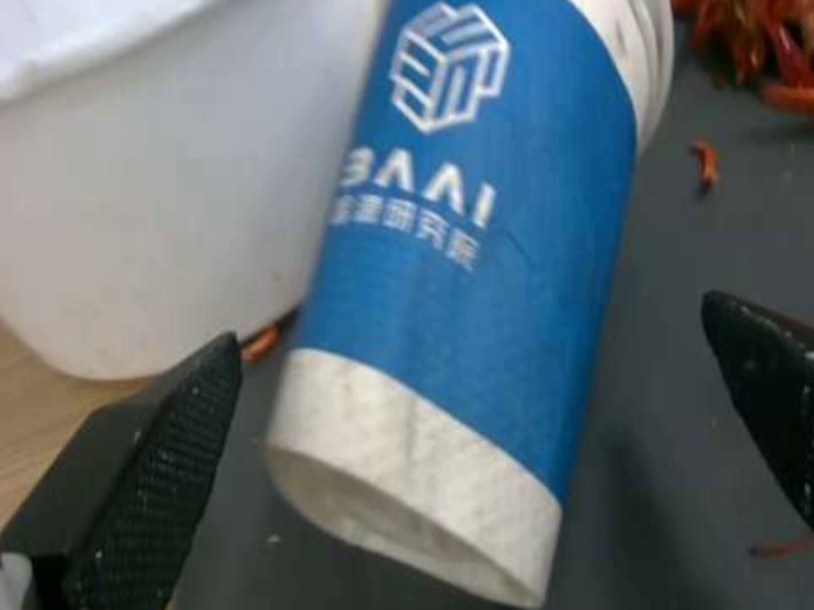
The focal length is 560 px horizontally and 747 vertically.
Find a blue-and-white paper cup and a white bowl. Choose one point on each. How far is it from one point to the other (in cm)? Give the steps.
Blue-and-white paper cup: pixel (480, 243), depth ≈ 10.8 cm
White bowl: pixel (103, 164), depth ≈ 13.3 cm
Gap in the image plane ≈ 9.0 cm
Depth gap = 13.3 − 10.8 = 2.5 cm
Distance = √(gap in the image plane² + depth gap²) = √(9.0² + 2.5²) = 9.3 cm
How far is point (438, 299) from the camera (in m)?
0.104
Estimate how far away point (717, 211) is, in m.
0.184
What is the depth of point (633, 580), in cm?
12.3
